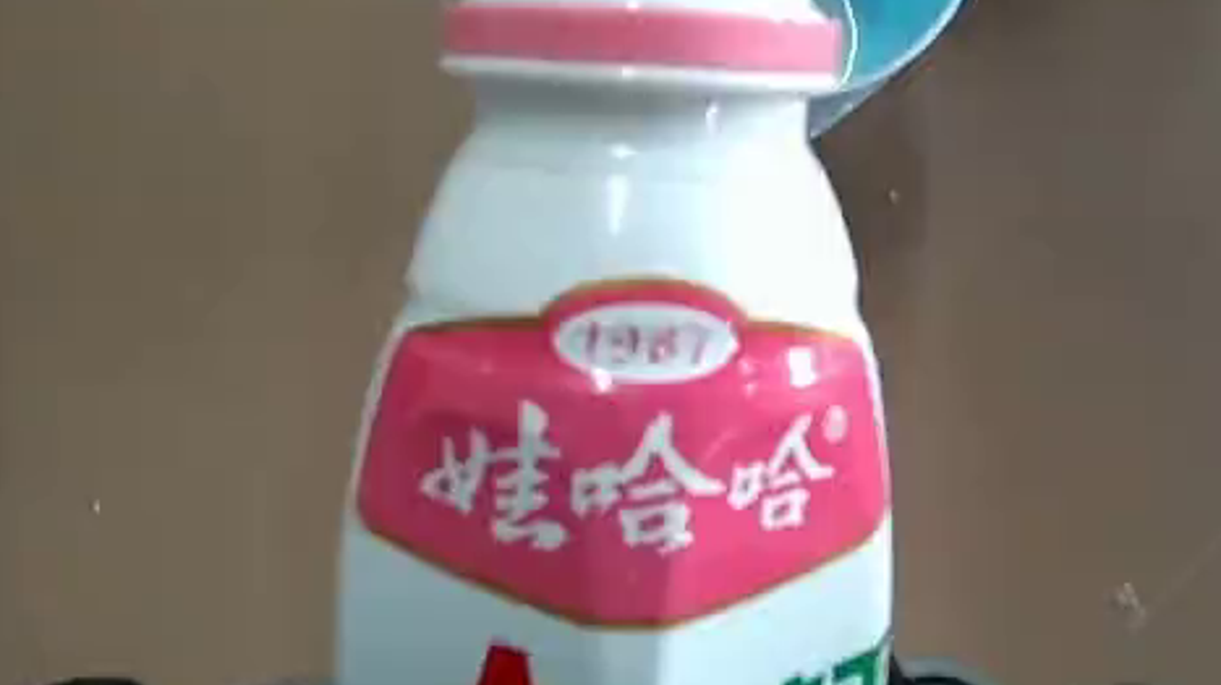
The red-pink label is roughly 2.8 centimetres across.
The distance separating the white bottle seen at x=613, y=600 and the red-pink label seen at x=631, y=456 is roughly 1.2 centimetres.
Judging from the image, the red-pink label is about 4.9 centimetres long.
